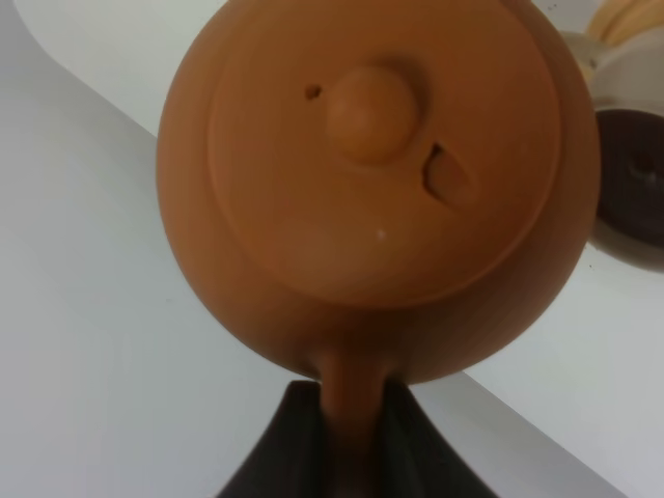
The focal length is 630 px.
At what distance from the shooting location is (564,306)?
341 mm

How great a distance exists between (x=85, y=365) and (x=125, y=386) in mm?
41

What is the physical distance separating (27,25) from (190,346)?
1.271 feet

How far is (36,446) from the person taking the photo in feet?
1.772

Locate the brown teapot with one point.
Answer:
(374, 176)

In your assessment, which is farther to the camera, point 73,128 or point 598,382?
point 73,128

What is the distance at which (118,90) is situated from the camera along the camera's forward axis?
0.649 metres

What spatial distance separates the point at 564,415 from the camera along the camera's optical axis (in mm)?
440

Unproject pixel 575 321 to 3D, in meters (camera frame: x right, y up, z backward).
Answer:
(0.132, -0.042, -0.344)

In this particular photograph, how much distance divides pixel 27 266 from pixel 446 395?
1.326 feet

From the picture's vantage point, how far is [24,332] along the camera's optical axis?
57.7 cm

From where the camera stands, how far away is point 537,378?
0.430m

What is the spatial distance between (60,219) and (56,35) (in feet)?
0.718

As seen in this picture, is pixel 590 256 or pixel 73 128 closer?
pixel 590 256

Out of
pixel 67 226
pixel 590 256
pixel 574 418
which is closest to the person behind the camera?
pixel 590 256

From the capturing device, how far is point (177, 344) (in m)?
0.577

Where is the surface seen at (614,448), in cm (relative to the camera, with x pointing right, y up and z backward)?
(18.5, -13.4, -41.7)

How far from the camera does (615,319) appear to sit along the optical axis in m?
0.313
